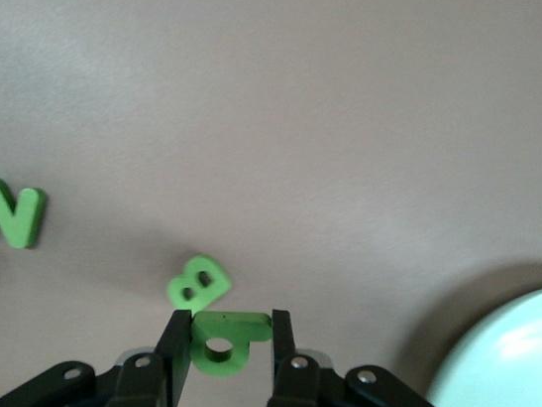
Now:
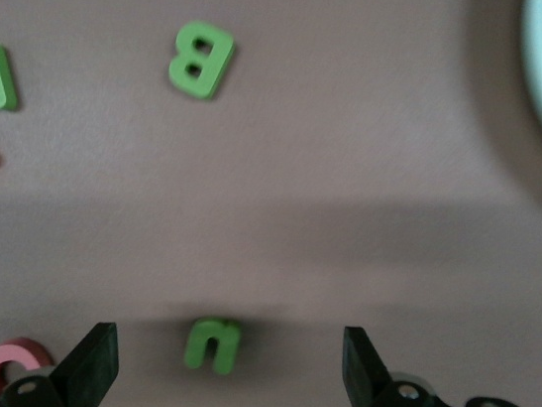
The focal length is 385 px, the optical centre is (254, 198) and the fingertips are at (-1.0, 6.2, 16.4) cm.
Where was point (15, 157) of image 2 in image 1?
[8, 281]
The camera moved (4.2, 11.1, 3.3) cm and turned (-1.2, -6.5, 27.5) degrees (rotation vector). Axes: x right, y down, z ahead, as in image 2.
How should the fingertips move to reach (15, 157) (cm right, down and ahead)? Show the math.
Same point in image 1: (8, 281)
Lens distortion: small
Corrected for the turn = (8, 281) rotated by (1.2, 6.5, -27.5) degrees = (124, 356)
Disparity in y = 356 - 157 = 199 px
Pixels from centre = 356 - 198 = 158 px
Depth = (focal length * move down - pixels from centre * move ahead) / disparity = (385 * 11.1 - 158 * 3.3) / 199 = (4273.5 - 521.4) / 199 = 3752.1 / 199 = 18.9 cm
Right of the camera = (x - centre x) * depth / focal length = (15 - 254) * 18.9 / 385 = -11.7 cm
Down from the camera = (y - centre y) * depth / focal length = (157 - 198) * 18.9 / 385 = -2.0 cm
From the fingertips = (right, down, depth) - fingertips = (-11.7, -2.0, 18.9) - (-1.0, 6.2, 16.4) = (-10.7, -8.2, 2.5) cm
Would closing now pinch that exact spot? no
